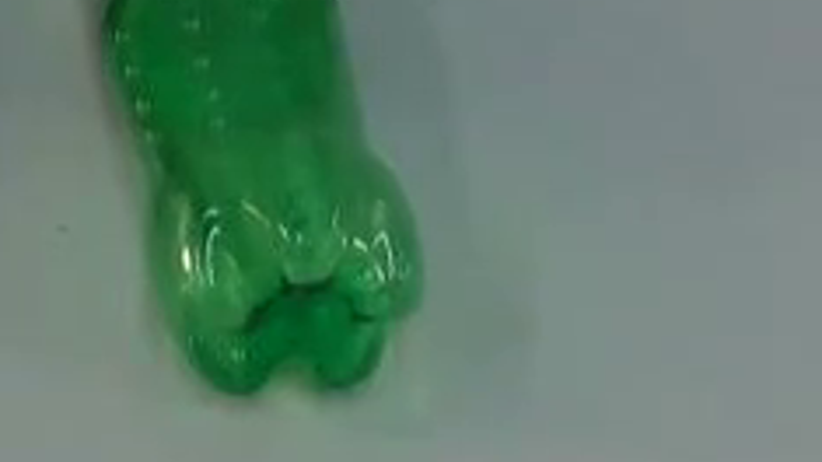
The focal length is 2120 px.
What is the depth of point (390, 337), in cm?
50.9
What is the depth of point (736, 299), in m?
0.514
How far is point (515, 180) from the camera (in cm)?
54.1
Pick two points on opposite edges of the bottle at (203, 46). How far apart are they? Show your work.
True size ≈ 5.6 cm
Opposite edges: (114, 77), (332, 3)
Size in the image = √((332 - 114)² + (77 - 3)²) = 230 px
